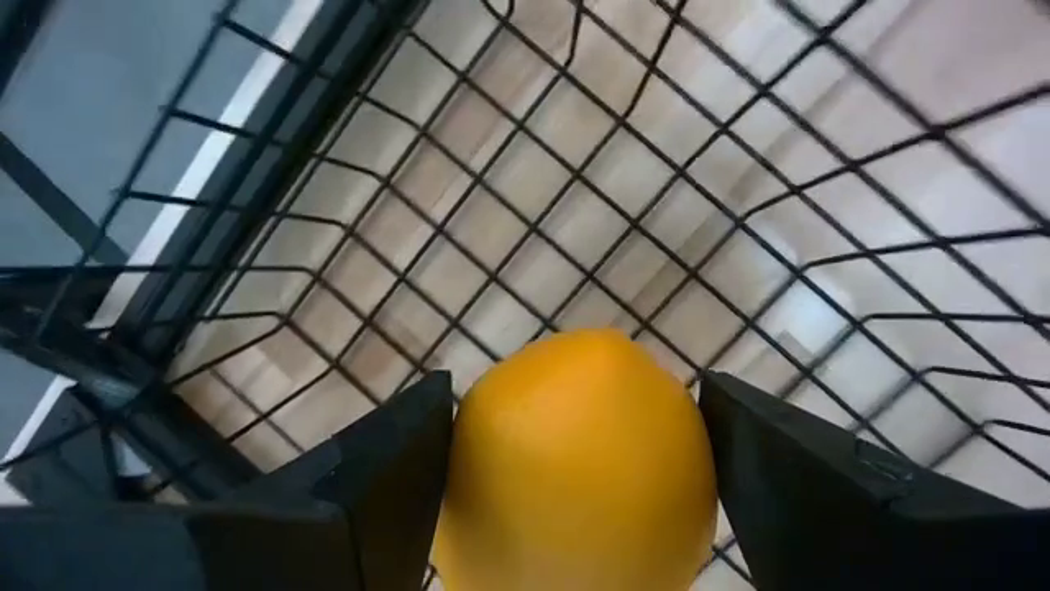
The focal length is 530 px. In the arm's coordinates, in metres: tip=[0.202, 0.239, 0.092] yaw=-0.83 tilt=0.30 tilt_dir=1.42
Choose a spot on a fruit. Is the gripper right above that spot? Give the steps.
Fruit: at (578, 452)
Spot straight below the gripper: (578, 392)
Offset right in the picture ≈ 0.002 m
Offset up in the picture ≈ -0.003 m
Picture right, in the arm's axes = (cos(yaw), sin(yaw)) = (cos(-0.83), sin(-0.83)) = (0.675, -0.738)
Picture up, in the arm's axes = (-sin(yaw), cos(yaw)) = (0.738, 0.675)
Move = offset right · picture right + offset up · picture up = 0.002 · (0.675, -0.738) + (-0.003) · (0.738, 0.675) = (-0.001, -0.004) m
New position = tip + move = (0.202, 0.239) + (-0.001, -0.004) = (0.201, 0.235) m
Distance to move = √((-0.001)² + (-0.004)²) = 0.004 m
Lined up (within 0.02 m)? 0.004 < 0.02, so yes
